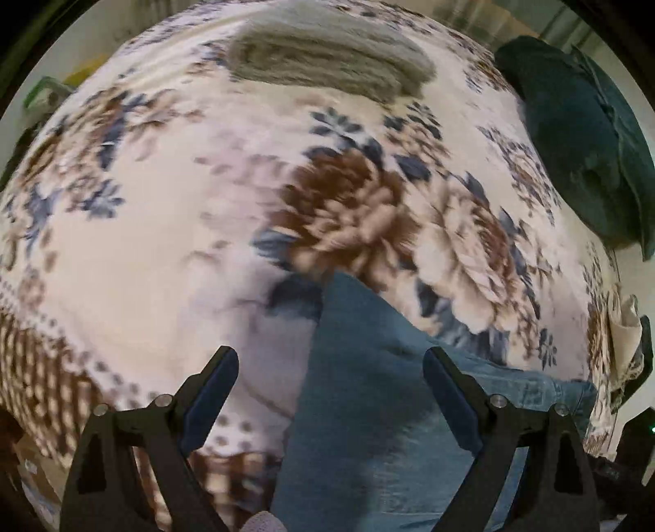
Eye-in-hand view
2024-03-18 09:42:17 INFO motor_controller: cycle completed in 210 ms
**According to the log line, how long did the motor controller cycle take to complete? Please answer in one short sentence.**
The motor controller cycle took 210 ms to complete.

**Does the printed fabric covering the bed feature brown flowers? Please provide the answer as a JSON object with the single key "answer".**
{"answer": "yes"}

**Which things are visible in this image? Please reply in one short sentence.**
The image shows a floral bedspread, a folded grey cloth, a blue denim item, a dark bundled fabric item and two black gripper arms.

**Camera-to-surface at (416, 281) range? I need it in cm.**
23.0

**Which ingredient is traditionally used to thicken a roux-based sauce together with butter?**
Wheat flour

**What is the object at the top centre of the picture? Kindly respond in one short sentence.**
It is a folded grey-green cloth that resembles a towel.

